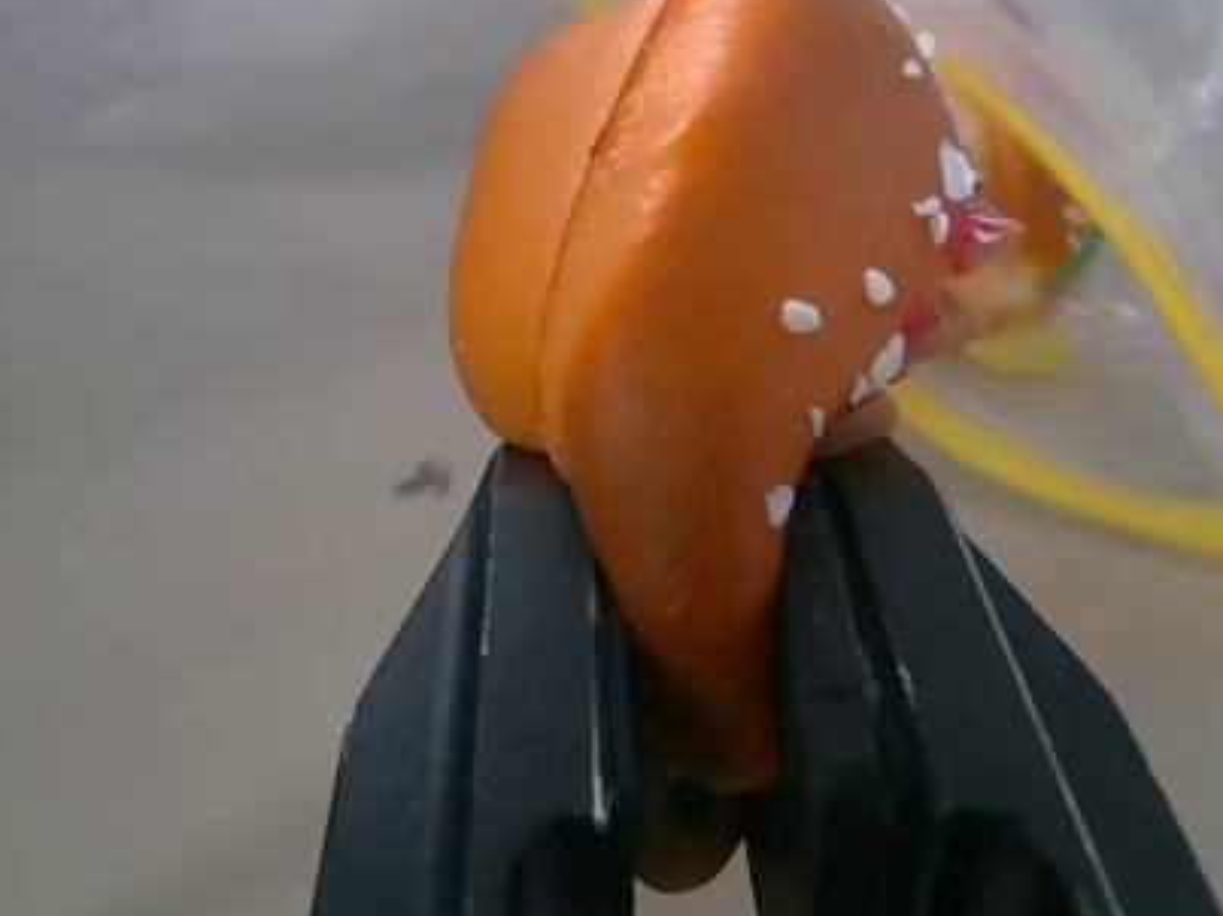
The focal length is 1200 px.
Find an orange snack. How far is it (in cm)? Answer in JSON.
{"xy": [723, 216], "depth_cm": 7.0}
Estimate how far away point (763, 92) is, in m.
0.075
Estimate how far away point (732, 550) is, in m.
0.067
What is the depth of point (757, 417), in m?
0.068
